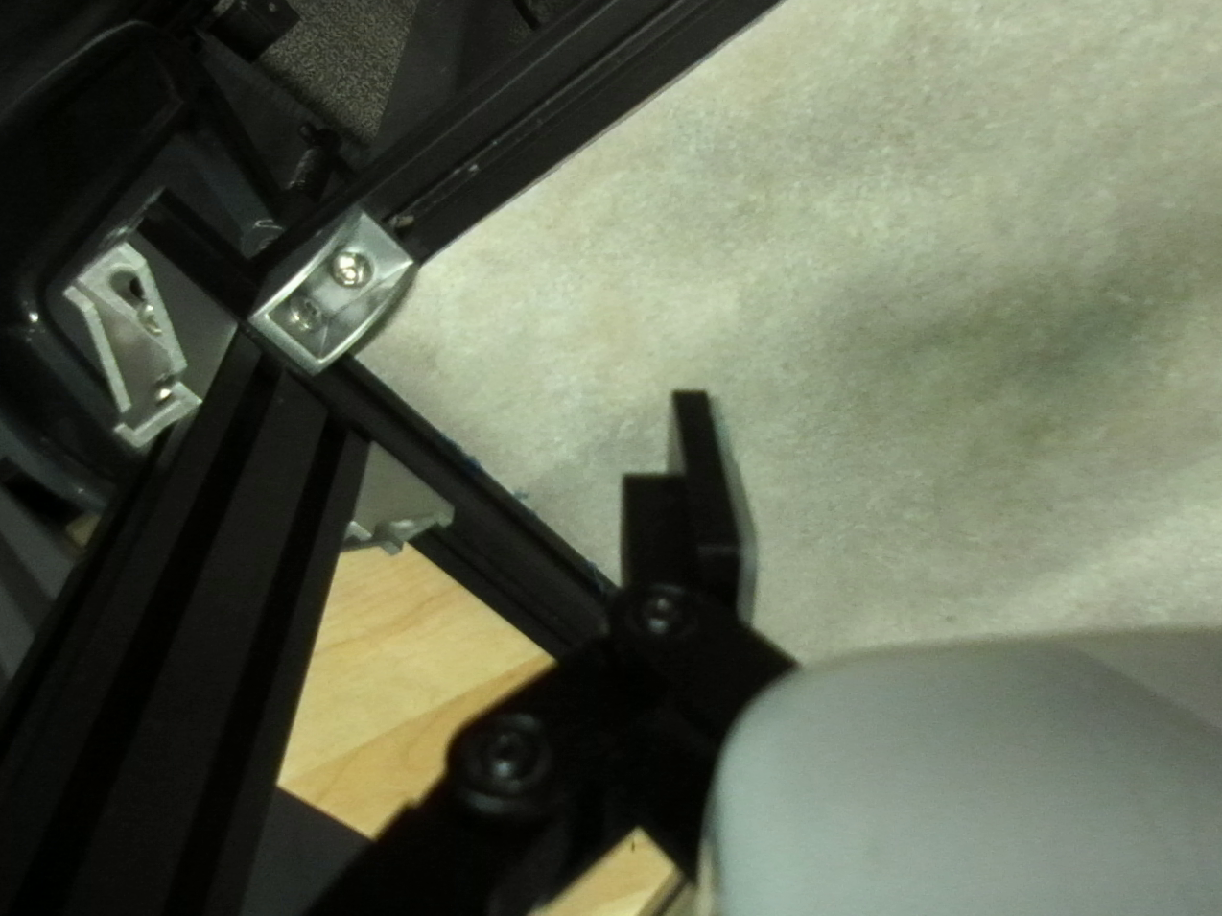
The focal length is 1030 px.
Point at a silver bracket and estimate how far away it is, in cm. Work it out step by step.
Pixel: (340, 281)
Opposite edges: (276, 347), (389, 234)
Span in the image = √((389 - 276)² + (347 - 234)²) = 160 px
Physical span ≈ 3.4 cm
Distance from the camera = focal length · physical span / span in the image = 1030 · 3.4 / 160 = 21.9 cm
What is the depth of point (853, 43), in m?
0.20
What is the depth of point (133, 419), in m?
0.20
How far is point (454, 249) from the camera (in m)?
0.23
